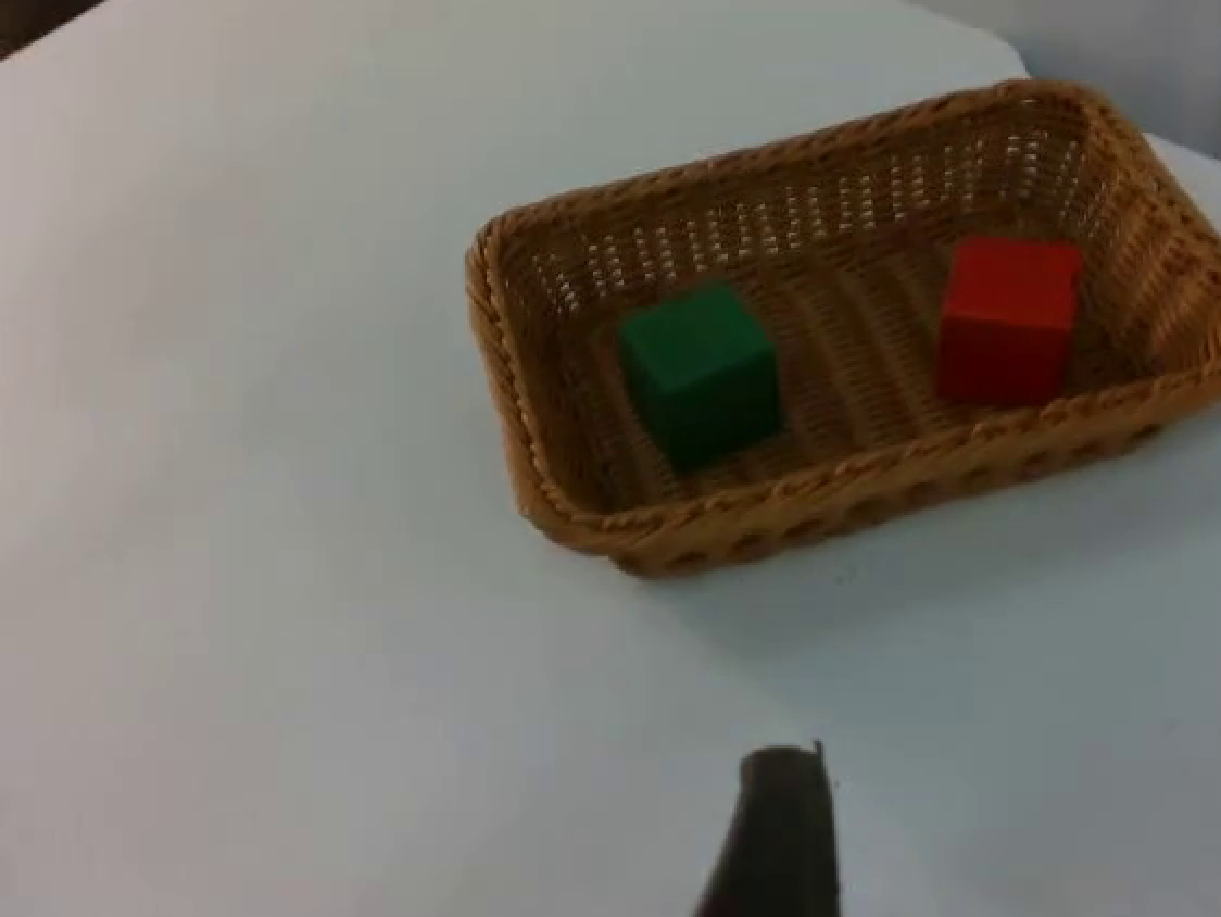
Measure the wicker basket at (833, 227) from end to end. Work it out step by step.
Physical size ≈ 29.0 cm
Opposite edges: (503, 417), (1215, 234)
Size in pixels = √((1215 - 503)² + (417 - 234)²) = 735 px
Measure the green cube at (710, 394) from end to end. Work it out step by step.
Physical size ≈ 6.7 cm
Opposite edges: (671, 299), (734, 451)
Size in pixels = √((734 - 671)² + (451 - 299)²) = 165 px
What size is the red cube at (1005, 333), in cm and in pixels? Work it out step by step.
Physical size ≈ 6.6 cm
Opposite edges: (996, 402), (1019, 240)
Size in pixels = √((1019 - 996)² + (402 - 240)²) = 164 px
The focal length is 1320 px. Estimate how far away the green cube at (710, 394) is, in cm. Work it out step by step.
Depth = focal length × physical size / size in pixels = 1320 × 6.7 / 165 = 53.6 cm
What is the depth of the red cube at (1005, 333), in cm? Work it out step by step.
Depth = focal length × physical size / size in pixels = 1320 × 6.6 / 164 = 53.1 cm
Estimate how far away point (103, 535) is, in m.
0.568
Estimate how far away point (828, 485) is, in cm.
46.7
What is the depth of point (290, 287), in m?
0.656
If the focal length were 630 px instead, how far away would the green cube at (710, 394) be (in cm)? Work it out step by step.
Depth = focal length × physical size / size in pixels = 630 × 6.7 / 165 = 25.6 cm
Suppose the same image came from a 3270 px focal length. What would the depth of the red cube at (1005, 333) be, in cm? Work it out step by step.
Depth = focal length × physical size / size in pixels = 3270 × 6.6 / 164 = 131.6 cm
